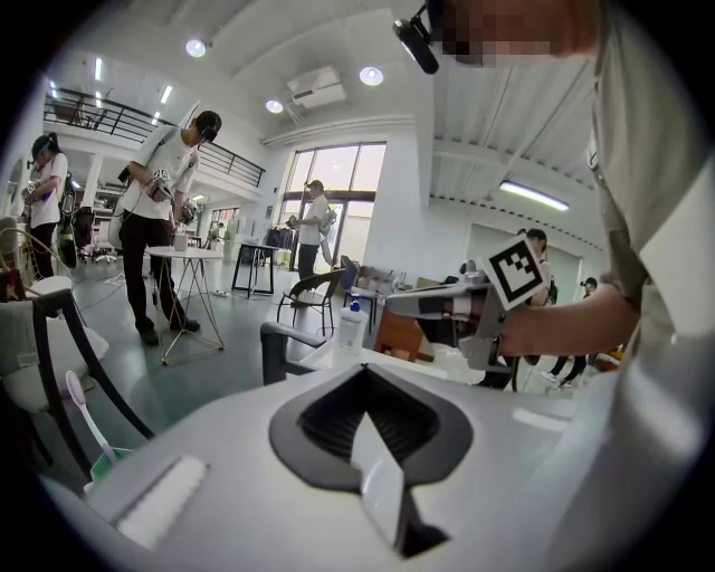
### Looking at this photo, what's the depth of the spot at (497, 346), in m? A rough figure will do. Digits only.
0.17

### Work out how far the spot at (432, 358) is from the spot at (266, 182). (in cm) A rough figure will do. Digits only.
688

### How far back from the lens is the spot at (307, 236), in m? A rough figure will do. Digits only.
2.19

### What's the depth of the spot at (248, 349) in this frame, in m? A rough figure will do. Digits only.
1.06

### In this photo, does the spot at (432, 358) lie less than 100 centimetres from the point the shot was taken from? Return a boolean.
False

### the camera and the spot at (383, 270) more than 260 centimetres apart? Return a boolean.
True

